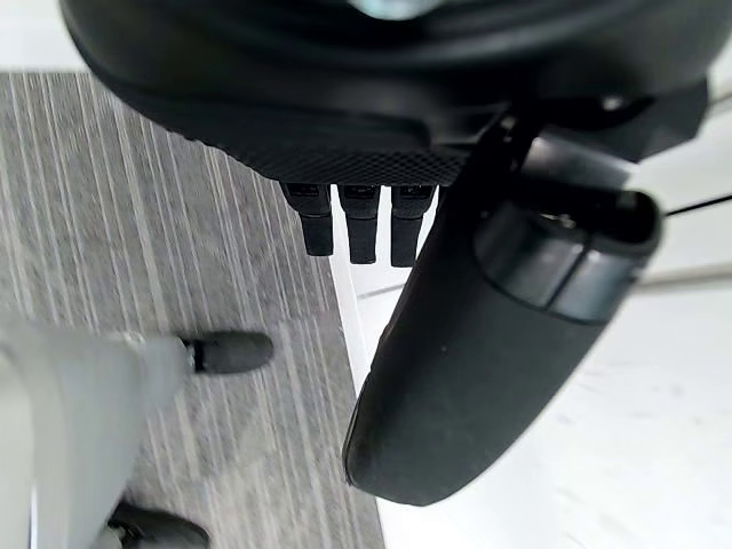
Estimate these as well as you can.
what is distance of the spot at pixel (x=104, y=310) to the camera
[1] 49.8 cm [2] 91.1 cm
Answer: [1] 49.8 cm
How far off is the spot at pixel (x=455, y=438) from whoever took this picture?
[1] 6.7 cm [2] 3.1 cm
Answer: [1] 6.7 cm
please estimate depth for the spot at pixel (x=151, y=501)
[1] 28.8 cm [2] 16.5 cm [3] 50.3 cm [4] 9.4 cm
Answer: [3] 50.3 cm
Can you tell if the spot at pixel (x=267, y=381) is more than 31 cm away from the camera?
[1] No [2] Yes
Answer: [2] Yes
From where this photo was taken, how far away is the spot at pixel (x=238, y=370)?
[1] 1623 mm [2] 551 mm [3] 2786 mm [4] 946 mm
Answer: [2] 551 mm
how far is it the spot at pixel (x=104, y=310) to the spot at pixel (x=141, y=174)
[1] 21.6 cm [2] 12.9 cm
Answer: [1] 21.6 cm
